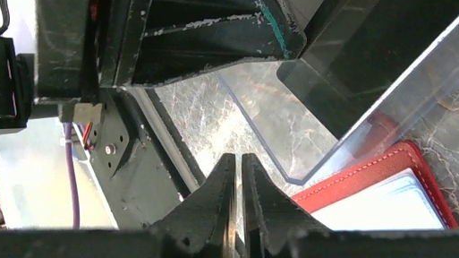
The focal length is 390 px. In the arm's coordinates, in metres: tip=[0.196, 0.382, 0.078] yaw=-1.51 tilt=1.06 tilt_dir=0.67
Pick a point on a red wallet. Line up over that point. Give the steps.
Red wallet: at (401, 159)
Going straight down, the gripper lands at: (331, 141)
Gap right in the picture ≈ 0.034 m
Gap up in the picture ≈ -0.004 m
Picture right, in the arm's axes = (cos(yaw), sin(yaw)) = (cos(-1.51), sin(-1.51)) = (0.061, -0.998)
Picture up, in the arm's axes = (-sin(yaw), cos(yaw)) = (0.998, 0.061)
Move = gap right × picture right + gap up × picture up = 0.034 × (0.061, -0.998) + (-0.004) × (0.998, 0.061) = (-0.002, -0.034) m
Goal = tip + move = (0.196, 0.382) + (-0.002, -0.034) = (0.194, 0.348) m
Length of the move = √((-0.002)² + (-0.034)²) = 0.034 m
Lined up to begin with (within 0.02 m)? 0.034 ≥ 0.02, so no
